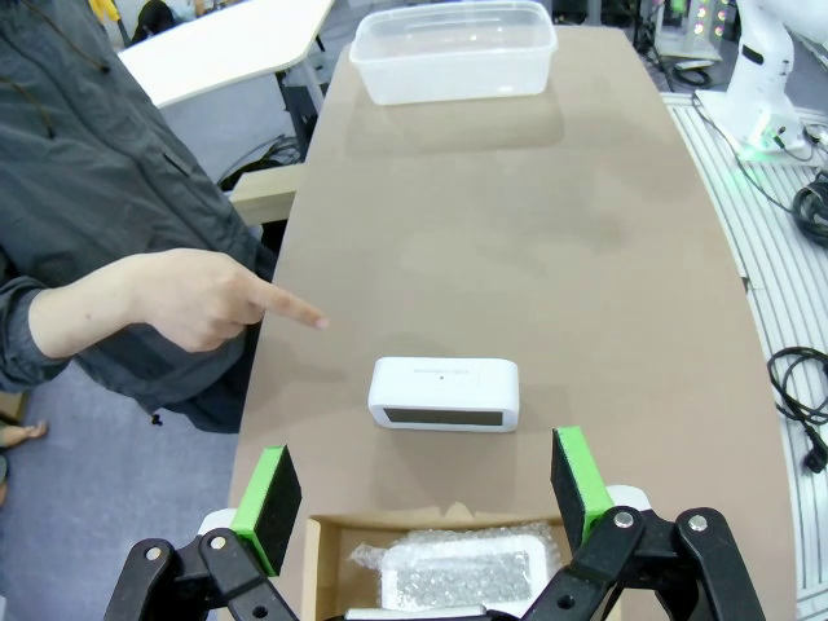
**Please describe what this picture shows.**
A two-fingered robotic gripper is positioned above a table holding a white device with a dark front panel, an open cardboard box and a clear plastic container, while a person points from the left.

**Say how far the item at pixel (x=444, y=395) is from the cardboard box at pixel (x=325, y=564). No need to be exact.**
Looks like 18 cm.

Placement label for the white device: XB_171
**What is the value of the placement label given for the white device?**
The placement label for the white device is XB_171.

**real length of the item at pixel (x=444, y=395)? No need to be exact.**
My estimate is 13 cm.

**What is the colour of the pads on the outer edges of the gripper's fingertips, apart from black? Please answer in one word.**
Green

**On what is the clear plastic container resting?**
The clear plastic container is resting on the table.

